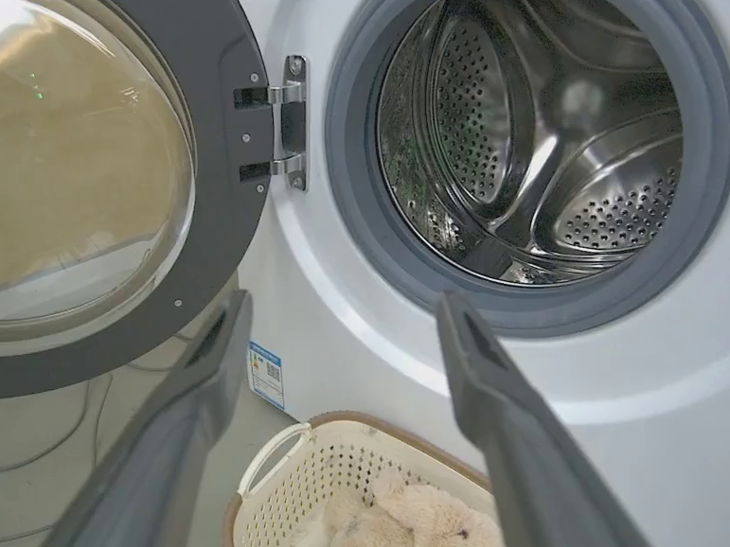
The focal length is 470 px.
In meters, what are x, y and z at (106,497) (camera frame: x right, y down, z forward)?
(-0.034, 0.030, 0.059)

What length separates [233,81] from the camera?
0.420 metres

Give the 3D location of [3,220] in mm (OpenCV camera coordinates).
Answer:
(-286, -42, 346)

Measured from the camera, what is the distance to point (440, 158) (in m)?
0.820

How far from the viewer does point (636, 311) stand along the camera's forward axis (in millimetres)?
379

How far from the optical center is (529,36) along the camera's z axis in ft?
2.174

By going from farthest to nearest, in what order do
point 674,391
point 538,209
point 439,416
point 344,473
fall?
point 538,209
point 344,473
point 439,416
point 674,391

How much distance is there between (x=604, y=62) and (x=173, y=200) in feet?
1.923

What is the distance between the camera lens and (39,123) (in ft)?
1.092

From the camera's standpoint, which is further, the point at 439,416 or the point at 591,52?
the point at 591,52

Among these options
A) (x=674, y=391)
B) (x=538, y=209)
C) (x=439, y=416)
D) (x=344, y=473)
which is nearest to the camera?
(x=674, y=391)

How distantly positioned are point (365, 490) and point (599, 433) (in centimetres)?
32.0

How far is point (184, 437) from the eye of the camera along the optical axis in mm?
73

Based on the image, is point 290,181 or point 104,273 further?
point 290,181

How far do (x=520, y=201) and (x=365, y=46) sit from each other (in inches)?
17.61

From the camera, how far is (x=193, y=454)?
7.4cm

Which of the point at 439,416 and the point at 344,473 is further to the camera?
the point at 344,473

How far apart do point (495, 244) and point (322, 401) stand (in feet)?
1.301

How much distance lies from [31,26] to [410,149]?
0.561m

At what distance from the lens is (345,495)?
0.595m

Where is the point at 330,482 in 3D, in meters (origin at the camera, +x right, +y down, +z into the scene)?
(-0.045, 0.277, 0.607)

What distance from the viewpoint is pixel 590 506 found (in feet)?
0.204

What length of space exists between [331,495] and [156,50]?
1.831 feet
